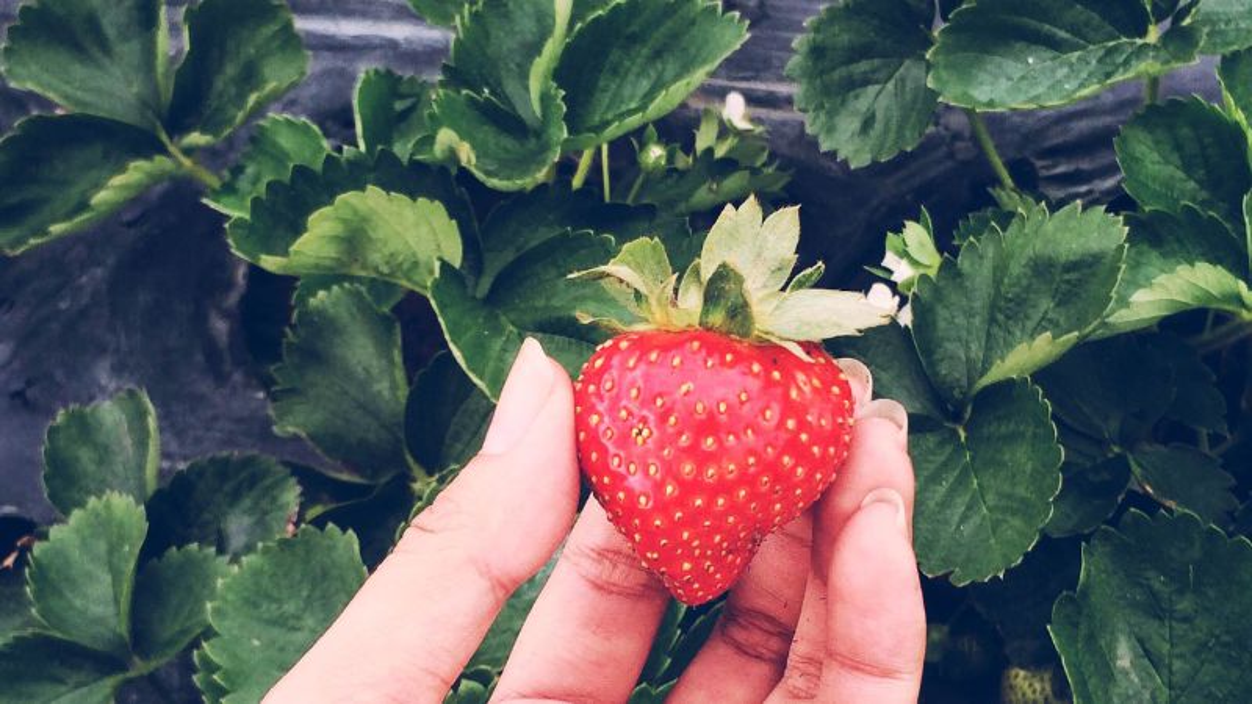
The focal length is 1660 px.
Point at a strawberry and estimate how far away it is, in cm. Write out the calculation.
Pixel: (715, 399)
Edge pixels: (672, 590), (759, 208)
Apparent size = √((759 − 672)² + (590 − 208)²) = 392 px
Physical size ≈ 6.7 cm
Depth = focal length × physical size ÷ apparent size = 1660 × 6.7 ÷ 392 = 28.4 cm
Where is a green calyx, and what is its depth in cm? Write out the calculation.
Pixel: (736, 285)
Edge pixels: (579, 272), (892, 310)
Apparent size = √((892 − 579)² + (310 − 272)²) = 315 px
Physical size ≈ 5.4 cm
Depth = focal length × physical size ÷ apparent size = 1660 × 5.4 ÷ 315 = 28.5 cm
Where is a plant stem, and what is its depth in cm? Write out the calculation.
Pixel: (989, 149)
Edge pixels: (967, 108), (1011, 190)
Apparent size = √((1011 − 967)² + (190 − 108)²) = 93 px
Physical size ≈ 2.1 cm
Depth = focal length × physical size ÷ apparent size = 1660 × 2.1 ÷ 93 = 37.5 cm
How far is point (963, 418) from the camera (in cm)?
34.1
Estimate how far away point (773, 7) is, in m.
0.43
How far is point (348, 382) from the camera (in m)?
0.38
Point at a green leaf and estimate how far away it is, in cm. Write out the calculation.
Pixel: (330, 185)
Edge pixels: (227, 226), (459, 188)
Apparent size = √((459 − 227)² + (226 − 188)²) = 235 px
Physical size ≈ 5.0 cm
Depth = focal length × physical size ÷ apparent size = 1660 × 5.0 ÷ 235 = 35.3 cm
